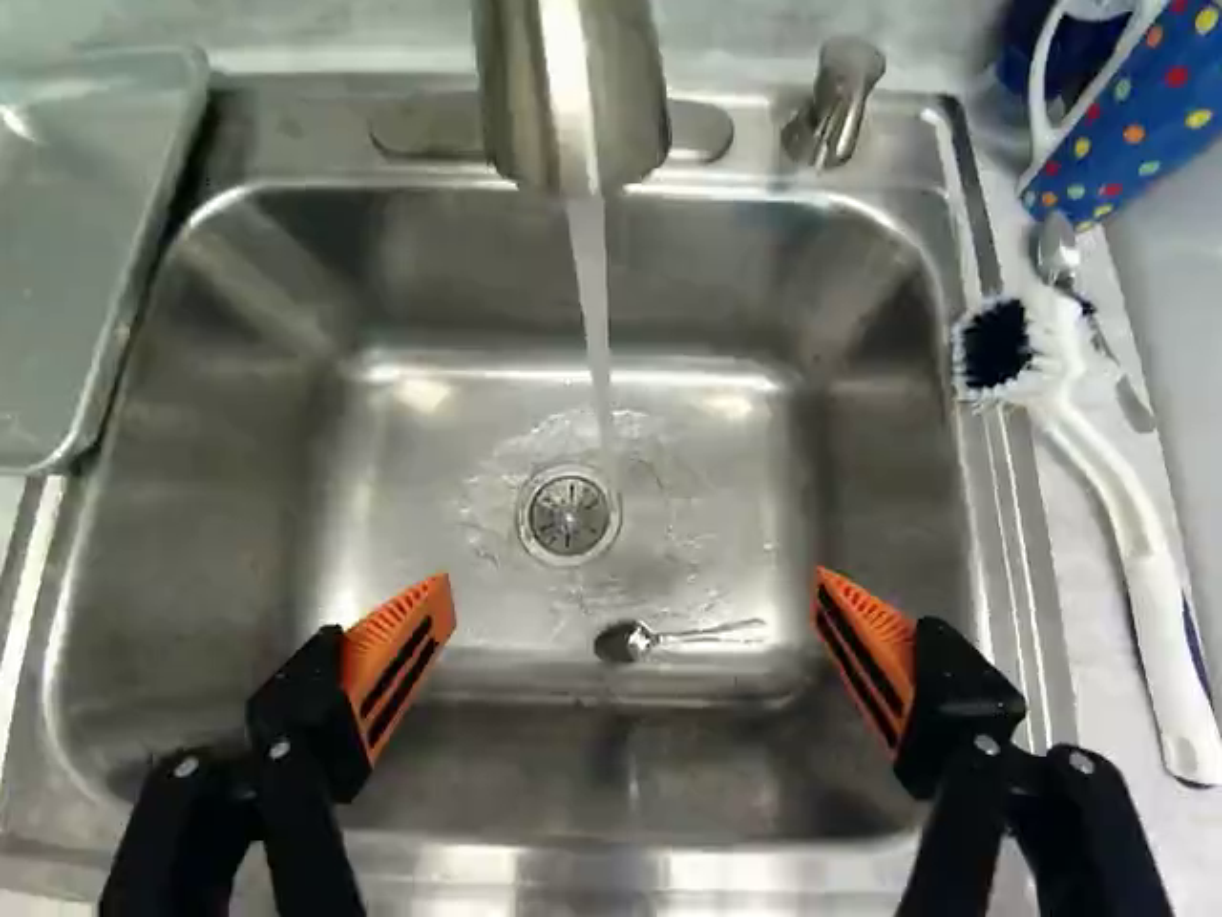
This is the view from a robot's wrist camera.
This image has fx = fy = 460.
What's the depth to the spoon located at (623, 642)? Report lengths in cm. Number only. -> 46.2
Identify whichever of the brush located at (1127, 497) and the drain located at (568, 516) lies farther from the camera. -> drain
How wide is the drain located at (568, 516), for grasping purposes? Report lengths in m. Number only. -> 0.099
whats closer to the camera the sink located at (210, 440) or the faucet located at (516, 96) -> faucet
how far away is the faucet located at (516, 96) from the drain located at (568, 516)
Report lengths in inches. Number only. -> 15.9
